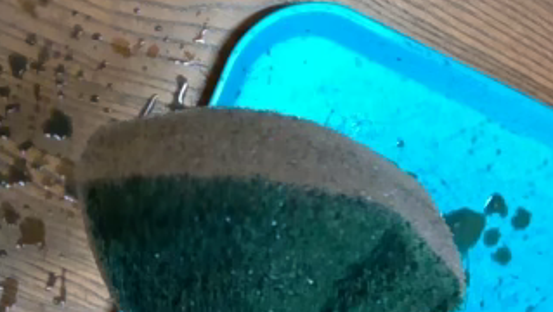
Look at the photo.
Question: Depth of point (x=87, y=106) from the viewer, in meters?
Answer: ~0.268 meters.

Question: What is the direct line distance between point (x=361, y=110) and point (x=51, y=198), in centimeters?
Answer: ~16.4 centimeters.

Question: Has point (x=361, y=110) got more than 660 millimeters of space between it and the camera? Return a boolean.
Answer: False

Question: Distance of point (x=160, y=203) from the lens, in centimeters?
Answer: ~6.9 centimeters.

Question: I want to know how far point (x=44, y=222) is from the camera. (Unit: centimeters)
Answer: ~27.0 centimeters.

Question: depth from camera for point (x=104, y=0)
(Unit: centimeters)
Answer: ~26.3 centimeters.

